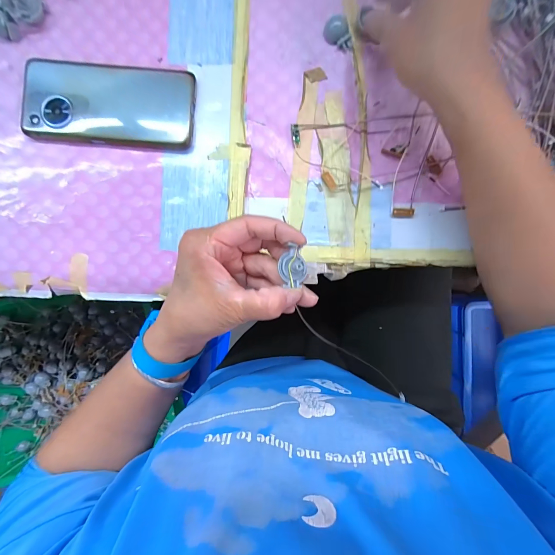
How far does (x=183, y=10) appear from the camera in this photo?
0.993ft

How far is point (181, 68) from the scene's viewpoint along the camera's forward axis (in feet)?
1.005

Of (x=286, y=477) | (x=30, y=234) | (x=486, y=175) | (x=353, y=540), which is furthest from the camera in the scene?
(x=30, y=234)

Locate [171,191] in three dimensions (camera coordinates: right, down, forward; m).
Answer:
(-0.109, -0.088, 0.305)

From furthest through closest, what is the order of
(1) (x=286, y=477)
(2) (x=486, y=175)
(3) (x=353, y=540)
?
(2) (x=486, y=175), (1) (x=286, y=477), (3) (x=353, y=540)

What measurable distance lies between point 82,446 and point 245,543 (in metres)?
0.194

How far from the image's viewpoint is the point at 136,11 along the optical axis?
30.2 centimetres

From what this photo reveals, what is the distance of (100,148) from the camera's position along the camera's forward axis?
0.302 m

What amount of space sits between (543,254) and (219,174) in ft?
0.947

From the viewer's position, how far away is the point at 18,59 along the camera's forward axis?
0.988ft

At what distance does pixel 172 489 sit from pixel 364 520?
0.121 m

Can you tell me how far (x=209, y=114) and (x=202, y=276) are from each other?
7.20 inches

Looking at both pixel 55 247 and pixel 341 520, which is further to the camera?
pixel 55 247

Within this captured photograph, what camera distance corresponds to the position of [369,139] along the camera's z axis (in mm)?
312

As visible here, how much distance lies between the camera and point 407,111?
307mm

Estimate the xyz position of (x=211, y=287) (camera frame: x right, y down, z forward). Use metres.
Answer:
(-0.050, 0.008, 0.224)

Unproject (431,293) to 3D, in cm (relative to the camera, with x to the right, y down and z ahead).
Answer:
(21.9, 2.3, 42.3)

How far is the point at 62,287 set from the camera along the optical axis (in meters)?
0.309

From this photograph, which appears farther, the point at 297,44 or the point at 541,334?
the point at 297,44

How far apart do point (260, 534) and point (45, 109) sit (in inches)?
15.68

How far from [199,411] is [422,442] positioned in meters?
0.181

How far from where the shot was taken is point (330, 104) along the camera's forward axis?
30.3cm
